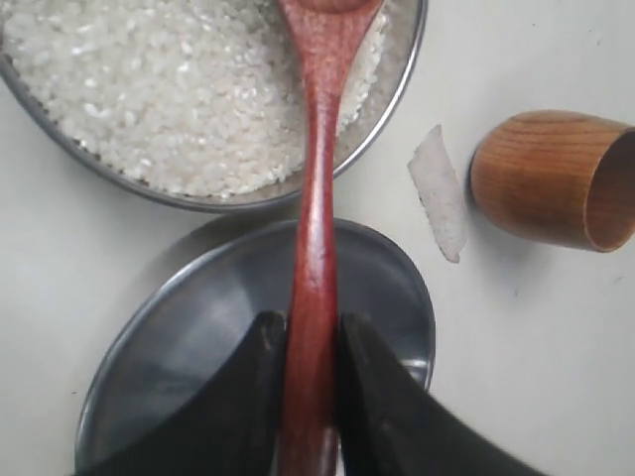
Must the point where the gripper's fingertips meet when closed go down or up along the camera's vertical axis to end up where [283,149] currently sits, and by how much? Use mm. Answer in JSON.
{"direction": "up", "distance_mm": 56}

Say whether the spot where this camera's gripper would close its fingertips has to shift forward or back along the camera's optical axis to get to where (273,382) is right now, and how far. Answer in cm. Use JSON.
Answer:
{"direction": "back", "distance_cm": 3.1}

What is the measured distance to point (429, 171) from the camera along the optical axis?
0.285 metres

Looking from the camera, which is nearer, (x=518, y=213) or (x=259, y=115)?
(x=259, y=115)

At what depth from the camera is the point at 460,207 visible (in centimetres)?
30.7

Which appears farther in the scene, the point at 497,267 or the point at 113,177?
the point at 497,267

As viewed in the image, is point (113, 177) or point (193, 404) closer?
point (193, 404)

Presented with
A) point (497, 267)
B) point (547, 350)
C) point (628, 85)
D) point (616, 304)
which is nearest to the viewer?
point (497, 267)

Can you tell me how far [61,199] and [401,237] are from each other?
17.9 cm

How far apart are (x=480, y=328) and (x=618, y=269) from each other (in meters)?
0.174

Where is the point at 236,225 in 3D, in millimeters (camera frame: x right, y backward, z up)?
(-37, -228, -4)

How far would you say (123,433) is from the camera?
22.1cm

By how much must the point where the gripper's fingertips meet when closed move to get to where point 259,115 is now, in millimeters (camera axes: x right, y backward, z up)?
(-18, -42, 66)

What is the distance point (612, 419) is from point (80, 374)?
0.518 m

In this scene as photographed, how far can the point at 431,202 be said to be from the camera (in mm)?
292

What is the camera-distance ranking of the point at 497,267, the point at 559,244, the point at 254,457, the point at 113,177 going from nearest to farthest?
the point at 254,457
the point at 113,177
the point at 559,244
the point at 497,267

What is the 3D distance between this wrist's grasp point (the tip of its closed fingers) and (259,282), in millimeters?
123

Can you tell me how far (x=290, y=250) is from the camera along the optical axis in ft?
0.790

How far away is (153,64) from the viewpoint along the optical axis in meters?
0.140

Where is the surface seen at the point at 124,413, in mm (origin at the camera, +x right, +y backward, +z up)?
(-84, -217, -86)

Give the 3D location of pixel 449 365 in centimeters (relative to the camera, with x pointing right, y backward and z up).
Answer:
(9.3, -34.1, -10.2)

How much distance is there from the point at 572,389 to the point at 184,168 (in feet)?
1.423

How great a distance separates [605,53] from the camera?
344 millimetres

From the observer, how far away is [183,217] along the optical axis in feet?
0.703

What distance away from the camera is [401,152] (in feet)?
0.888

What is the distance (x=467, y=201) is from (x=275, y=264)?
5.44 inches

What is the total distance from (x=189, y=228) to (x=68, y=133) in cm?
8.9
